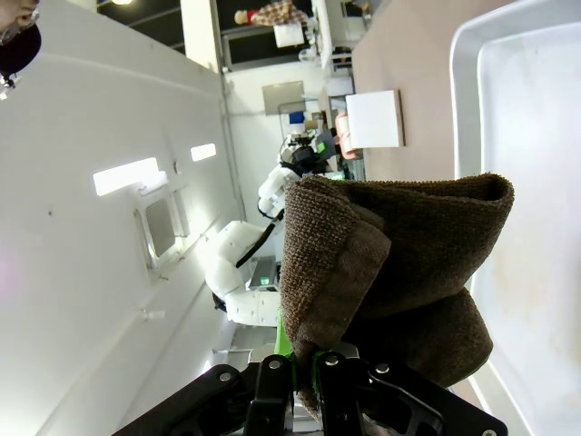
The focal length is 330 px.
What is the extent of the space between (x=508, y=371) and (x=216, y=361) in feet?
14.135

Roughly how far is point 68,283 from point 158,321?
4.065ft

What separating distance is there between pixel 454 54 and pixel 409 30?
0.686ft

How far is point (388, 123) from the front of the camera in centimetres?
59.1

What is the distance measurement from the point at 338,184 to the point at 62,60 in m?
2.686

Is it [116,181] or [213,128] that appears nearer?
[116,181]

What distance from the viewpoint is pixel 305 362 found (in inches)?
4.22

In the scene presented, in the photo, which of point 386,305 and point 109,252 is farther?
point 109,252

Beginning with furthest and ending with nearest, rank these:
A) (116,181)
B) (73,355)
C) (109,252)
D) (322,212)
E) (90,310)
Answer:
(116,181), (109,252), (90,310), (73,355), (322,212)

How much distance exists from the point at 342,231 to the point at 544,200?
212 mm

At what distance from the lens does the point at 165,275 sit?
127.63 inches

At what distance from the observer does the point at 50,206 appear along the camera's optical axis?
1739mm

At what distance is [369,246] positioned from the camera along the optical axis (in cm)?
9.9

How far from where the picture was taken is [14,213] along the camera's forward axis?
56.03 inches

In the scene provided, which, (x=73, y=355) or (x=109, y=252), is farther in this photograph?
(x=109, y=252)

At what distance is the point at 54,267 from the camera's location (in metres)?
1.717

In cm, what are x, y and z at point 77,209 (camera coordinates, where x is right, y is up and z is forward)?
(-151.9, 12.3, 202.2)

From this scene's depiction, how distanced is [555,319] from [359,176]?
2228 millimetres

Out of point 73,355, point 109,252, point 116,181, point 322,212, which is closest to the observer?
point 322,212

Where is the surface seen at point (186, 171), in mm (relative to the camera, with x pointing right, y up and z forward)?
(-1345, 714, 4099)

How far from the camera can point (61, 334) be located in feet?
5.451

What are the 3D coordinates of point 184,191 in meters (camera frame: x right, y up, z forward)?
(-1.325, 0.442, 3.986)

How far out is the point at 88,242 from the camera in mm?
2111
